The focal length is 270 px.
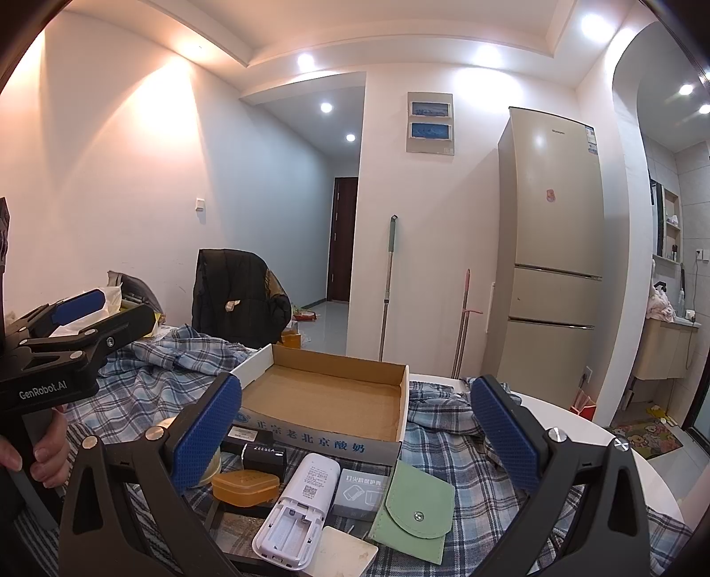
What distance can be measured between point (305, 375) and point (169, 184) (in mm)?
1904

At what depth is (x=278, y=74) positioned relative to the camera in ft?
5.632

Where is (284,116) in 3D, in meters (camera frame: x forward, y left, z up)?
(2.591, 0.808, 2.077)

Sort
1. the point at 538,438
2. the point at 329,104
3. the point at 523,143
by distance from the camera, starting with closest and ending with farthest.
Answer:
the point at 538,438 → the point at 523,143 → the point at 329,104

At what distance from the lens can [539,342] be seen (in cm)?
108.1

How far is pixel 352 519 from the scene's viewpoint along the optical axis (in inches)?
6.98

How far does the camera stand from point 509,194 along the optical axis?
1190 millimetres

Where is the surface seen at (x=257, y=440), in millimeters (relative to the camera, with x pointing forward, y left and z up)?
(254, 105, -156)

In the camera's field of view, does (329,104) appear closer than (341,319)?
Yes

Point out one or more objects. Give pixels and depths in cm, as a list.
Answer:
- green pouch (415, 510): 16.9 cm
- black box (262, 455): 21.9 cm
- grey box (362, 488): 19.7 cm
- orange case (245, 487): 16.0 cm
- empty cardboard tray (328, 399): 37.9 cm

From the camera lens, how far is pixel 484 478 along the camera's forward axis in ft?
0.706

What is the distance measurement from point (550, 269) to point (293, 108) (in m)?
2.819

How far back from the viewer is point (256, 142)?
2374 millimetres

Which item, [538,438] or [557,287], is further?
[557,287]

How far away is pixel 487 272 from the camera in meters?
1.551

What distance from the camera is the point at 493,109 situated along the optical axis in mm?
1360

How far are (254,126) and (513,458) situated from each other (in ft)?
10.025

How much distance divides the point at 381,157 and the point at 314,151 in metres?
2.432
